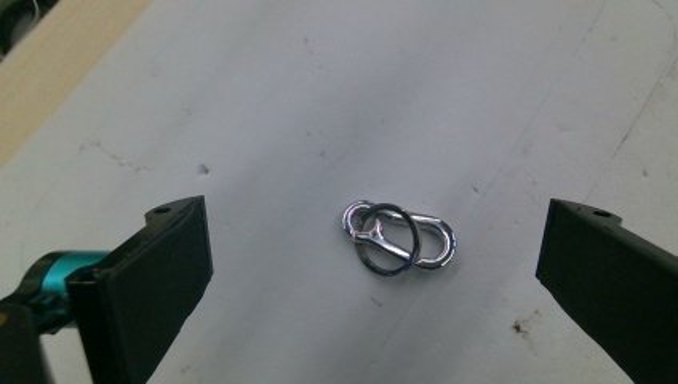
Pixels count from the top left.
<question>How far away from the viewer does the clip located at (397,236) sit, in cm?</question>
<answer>15.4cm</answer>
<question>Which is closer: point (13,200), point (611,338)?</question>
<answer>point (611,338)</answer>
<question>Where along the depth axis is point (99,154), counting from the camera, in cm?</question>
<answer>17.8cm</answer>
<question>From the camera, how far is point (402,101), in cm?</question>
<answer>16.7cm</answer>
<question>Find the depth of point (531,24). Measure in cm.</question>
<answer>16.9cm</answer>
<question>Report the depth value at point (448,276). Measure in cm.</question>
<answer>14.8cm</answer>
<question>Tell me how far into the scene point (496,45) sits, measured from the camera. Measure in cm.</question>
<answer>16.9cm</answer>
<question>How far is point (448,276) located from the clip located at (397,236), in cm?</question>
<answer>2.7cm</answer>
